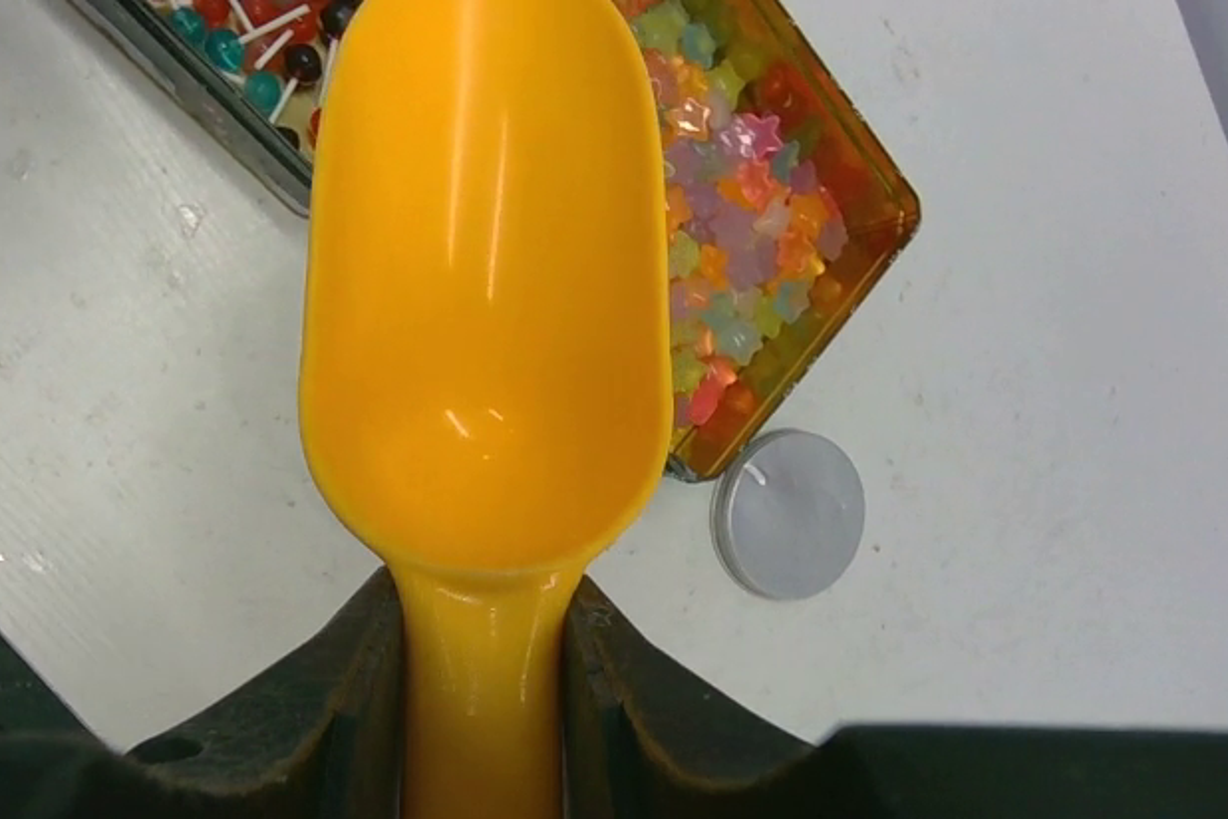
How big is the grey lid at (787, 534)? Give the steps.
True size ~ 8.4 cm
Edges: (787, 428), (787, 599)
Apparent size = 599 - 428 = 171 px
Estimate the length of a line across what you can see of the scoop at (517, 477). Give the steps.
True size ~ 5.1 cm
Edges: (312, 477), (658, 477)
Apparent size = 658 - 312 = 346 px
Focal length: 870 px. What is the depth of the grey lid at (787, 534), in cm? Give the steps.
Depth = focal length * true size / apparent size = 870 * 8.4 / 171 = 42.7 cm
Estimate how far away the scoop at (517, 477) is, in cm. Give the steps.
Depth = focal length * true size / apparent size = 870 * 5.1 / 346 = 12.8 cm
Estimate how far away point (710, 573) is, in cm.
41.8
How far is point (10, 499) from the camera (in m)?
0.312
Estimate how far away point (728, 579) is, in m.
0.422
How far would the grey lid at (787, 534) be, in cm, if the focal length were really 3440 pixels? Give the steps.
Depth = focal length * true size / apparent size = 3440 * 8.4 / 171 = 169.0 cm
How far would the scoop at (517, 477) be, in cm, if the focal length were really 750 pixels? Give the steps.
Depth = focal length * true size / apparent size = 750 * 5.1 / 346 = 11.1 cm
